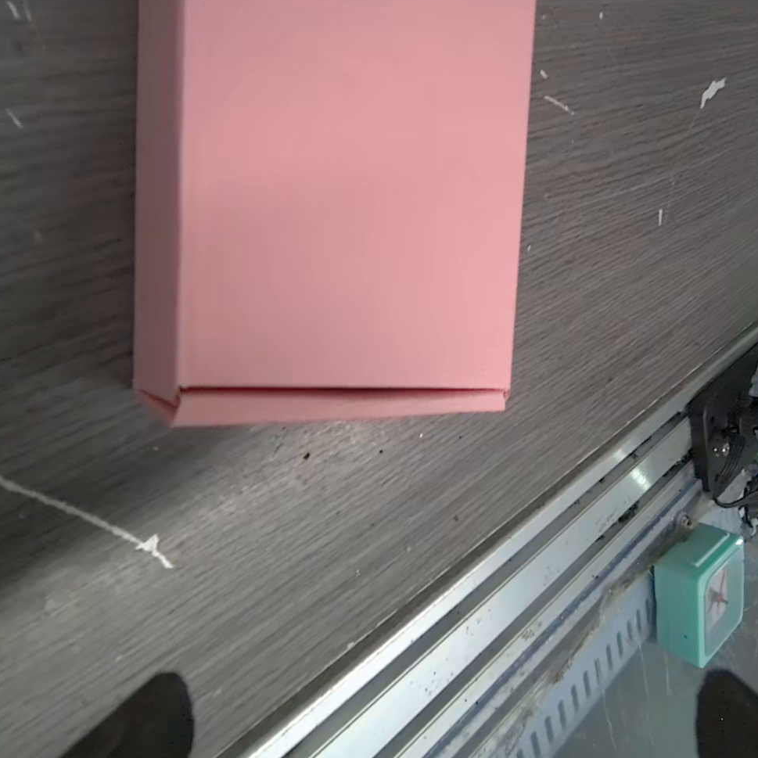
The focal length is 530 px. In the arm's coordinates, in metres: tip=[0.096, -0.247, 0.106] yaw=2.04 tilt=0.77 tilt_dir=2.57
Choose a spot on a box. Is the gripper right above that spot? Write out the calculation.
Box: at (332, 185)
Going straight down, the gripper lands at: (245, 555)
Error right in the image ~ 0.010 m
Error up in the image ~ 0.097 m
Image right, in the arm's axes = (cos(yaw), sin(yaw)) = (cos(2.04), sin(2.04)) = (-0.452, 0.892)
Image up, in the arm's axes = (-sin(yaw), cos(yaw)) = (-0.892, -0.452)
Move = error right * image right + error up * image up = 0.010 * (-0.452, 0.892) + 0.097 * (-0.892, -0.452) = (-0.091, -0.035) m
Target = tip + move = (0.096, -0.247) + (-0.091, -0.035) = (0.005, -0.282) m
Length of the move = sqrt((-0.091)**2 + (-0.035)**2) = 0.097 m
Lined up (within 0.02 m)? 0.097 >= 0.02, so no
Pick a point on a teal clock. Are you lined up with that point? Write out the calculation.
Teal clock: at (694, 599)
Going straight down, the gripper lands at: (245, 555)
Error right in the image ~ 0.246 m
Error up in the image ~ -0.076 m
Image right, in the arm's axes = (cos(yaw), sin(yaw)) = (cos(2.04), sin(2.04)) = (-0.452, 0.892)
Image up, in the arm's axes = (-sin(yaw), cos(yaw)) = (-0.892, -0.452)
Move = error right * image right + error up * image up = 0.246 * (-0.452, 0.892) + (-0.076) * (-0.892, -0.452) = (-0.043, 0.254) m
Target = tip + move = (0.096, -0.247) + (-0.043, 0.254) = (0.053, 0.007) m
Length of the move = sqrt((-0.043)**2 + 0.254**2) = 0.258 m
Lined up (within 0.02 m)? 0.258 >= 0.02, so no
